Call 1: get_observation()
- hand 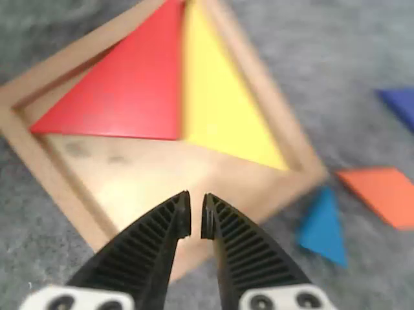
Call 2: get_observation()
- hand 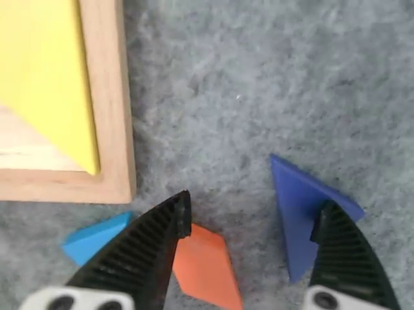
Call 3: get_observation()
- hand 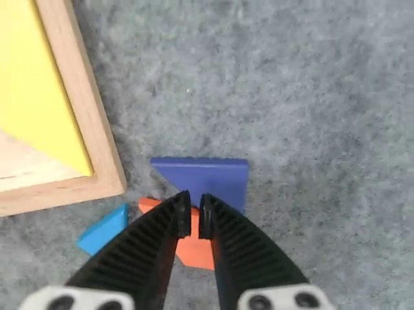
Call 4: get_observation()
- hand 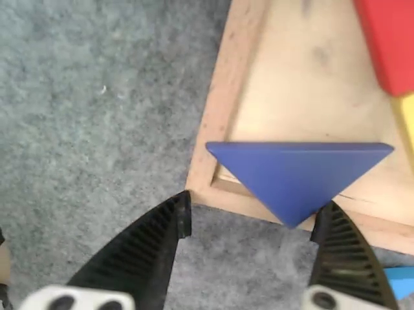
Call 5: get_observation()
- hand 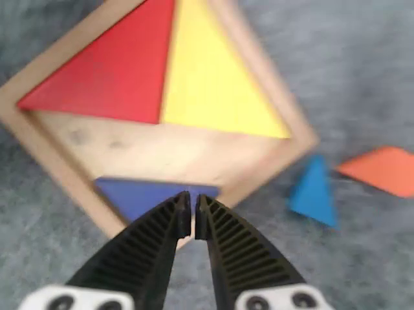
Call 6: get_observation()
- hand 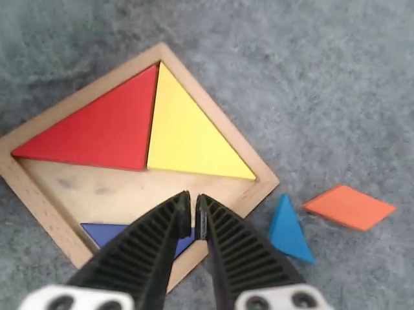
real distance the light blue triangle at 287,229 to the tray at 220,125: 7.9cm
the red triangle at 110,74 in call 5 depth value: 14.4cm
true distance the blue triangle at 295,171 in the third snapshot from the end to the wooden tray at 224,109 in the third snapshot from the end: 3.6cm
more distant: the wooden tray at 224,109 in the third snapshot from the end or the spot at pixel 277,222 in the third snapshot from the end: The spot at pixel 277,222 in the third snapshot from the end
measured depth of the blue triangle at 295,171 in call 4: 10.9cm
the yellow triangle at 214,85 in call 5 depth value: 15.0cm
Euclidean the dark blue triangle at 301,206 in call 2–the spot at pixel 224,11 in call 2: 7.8cm
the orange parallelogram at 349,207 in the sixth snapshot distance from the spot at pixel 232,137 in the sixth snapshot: 9.4cm
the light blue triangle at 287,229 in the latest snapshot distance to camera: 18.4cm
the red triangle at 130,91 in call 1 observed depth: 13.8cm
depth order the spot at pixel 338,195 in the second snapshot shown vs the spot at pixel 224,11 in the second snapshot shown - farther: The spot at pixel 338,195 in the second snapshot shown
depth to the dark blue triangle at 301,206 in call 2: 11.8cm
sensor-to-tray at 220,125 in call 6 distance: 18.9cm
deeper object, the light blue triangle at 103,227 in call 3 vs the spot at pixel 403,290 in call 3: The spot at pixel 403,290 in call 3
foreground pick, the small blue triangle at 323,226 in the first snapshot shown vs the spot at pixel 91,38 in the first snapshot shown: The spot at pixel 91,38 in the first snapshot shown
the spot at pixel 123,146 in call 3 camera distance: 14.0cm
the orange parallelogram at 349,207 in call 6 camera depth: 19.9cm
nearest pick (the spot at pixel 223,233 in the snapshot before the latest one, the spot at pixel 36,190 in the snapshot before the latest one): The spot at pixel 223,233 in the snapshot before the latest one
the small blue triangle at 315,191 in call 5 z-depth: 16.9cm
